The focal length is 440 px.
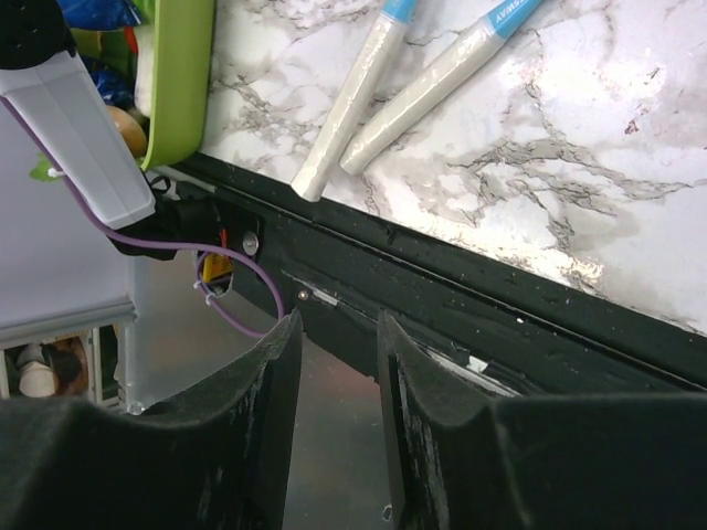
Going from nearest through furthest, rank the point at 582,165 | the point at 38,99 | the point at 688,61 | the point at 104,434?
the point at 104,434, the point at 688,61, the point at 582,165, the point at 38,99

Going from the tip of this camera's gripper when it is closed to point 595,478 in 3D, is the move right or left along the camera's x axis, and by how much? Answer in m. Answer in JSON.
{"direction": "right", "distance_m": 0.023}

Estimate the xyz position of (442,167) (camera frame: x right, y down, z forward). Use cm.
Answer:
(7.0, -8.1, 35.2)

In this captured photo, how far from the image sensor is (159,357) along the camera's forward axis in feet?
2.522

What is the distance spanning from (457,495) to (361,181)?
375mm

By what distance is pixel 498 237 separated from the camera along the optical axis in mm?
330

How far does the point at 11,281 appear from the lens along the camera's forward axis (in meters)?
0.680

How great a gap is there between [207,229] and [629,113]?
17.74 inches

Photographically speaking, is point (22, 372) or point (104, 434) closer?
point (104, 434)

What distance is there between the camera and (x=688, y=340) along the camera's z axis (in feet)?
0.856

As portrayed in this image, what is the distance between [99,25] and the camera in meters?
0.472

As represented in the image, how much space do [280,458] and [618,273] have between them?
26.2 centimetres

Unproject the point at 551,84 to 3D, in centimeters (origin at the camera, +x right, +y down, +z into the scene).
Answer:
(13.1, -12.3, 28.9)

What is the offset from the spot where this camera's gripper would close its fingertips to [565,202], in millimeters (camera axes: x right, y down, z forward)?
(149, -64, 146)

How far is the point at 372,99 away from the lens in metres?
0.383

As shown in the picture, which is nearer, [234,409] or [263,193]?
[234,409]

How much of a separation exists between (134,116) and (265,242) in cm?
24.5

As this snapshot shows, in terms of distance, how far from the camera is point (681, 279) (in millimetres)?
259

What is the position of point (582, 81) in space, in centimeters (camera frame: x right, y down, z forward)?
(14.6, -12.0, 27.7)

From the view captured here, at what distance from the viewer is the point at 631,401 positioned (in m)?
0.034

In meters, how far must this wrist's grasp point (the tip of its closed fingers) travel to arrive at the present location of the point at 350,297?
0.293

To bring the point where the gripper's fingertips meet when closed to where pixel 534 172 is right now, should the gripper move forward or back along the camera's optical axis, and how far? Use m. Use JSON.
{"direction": "forward", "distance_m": 0.157}

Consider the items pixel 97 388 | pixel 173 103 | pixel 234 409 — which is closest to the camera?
pixel 234 409

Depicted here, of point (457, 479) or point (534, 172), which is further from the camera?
point (534, 172)

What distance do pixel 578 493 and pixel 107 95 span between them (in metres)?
0.636

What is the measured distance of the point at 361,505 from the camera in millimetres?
474

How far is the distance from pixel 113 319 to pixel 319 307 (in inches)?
20.58
